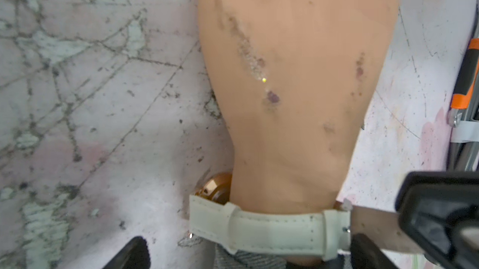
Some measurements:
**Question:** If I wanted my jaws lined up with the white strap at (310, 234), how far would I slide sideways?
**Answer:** 0.9 inches to the right

